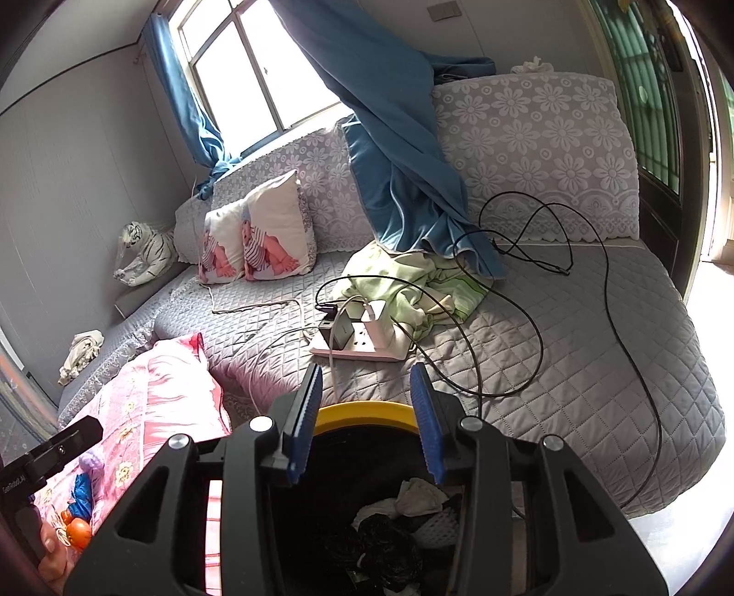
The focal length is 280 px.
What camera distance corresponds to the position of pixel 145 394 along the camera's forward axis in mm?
386

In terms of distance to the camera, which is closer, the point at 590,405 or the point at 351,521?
the point at 590,405

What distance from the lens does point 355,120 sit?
0.770m

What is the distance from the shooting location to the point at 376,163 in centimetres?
70.6

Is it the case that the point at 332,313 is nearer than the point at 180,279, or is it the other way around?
the point at 332,313

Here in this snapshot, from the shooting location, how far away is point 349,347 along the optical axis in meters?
0.491

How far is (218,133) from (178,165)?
890 millimetres

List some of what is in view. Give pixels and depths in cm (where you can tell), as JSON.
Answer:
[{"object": "green cloth", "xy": [413, 280], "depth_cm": 53.9}, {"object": "power strip", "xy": [362, 342], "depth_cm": 49.1}, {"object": "white cloth", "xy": [82, 353]}]

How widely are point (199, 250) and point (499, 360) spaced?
1.927 meters

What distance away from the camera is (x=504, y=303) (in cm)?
48.7

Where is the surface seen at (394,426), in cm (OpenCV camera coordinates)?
(2.7, 12.9, 26.4)

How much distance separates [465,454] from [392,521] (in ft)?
1.164

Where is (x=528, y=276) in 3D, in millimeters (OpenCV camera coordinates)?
(341, -45, 528)

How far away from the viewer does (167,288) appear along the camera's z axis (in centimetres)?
160.7

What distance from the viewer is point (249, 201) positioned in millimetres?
1009

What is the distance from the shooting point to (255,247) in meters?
1.009

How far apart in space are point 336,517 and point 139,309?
2.005 metres

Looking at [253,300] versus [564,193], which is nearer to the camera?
[564,193]
